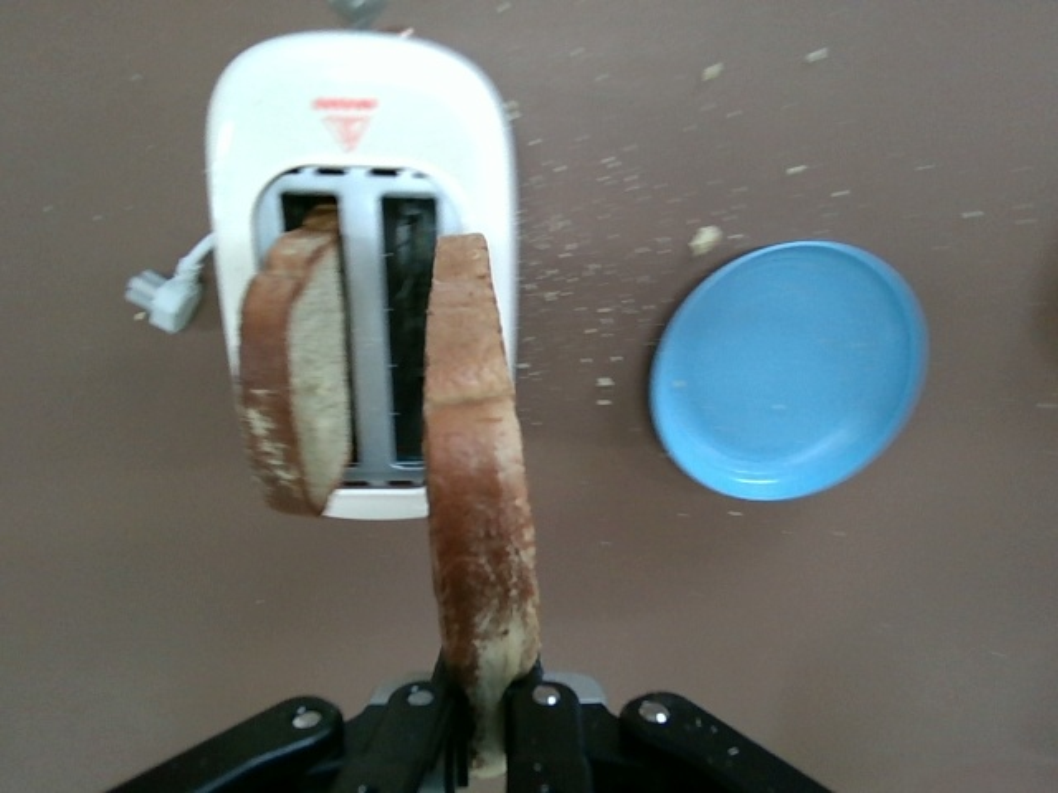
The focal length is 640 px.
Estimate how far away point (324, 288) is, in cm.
25.9
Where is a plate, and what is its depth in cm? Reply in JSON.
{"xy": [787, 372], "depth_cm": 47.7}
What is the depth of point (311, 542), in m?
0.507
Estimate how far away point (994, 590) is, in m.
0.579
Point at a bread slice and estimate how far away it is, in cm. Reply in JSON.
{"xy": [291, 392], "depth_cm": 22.1}
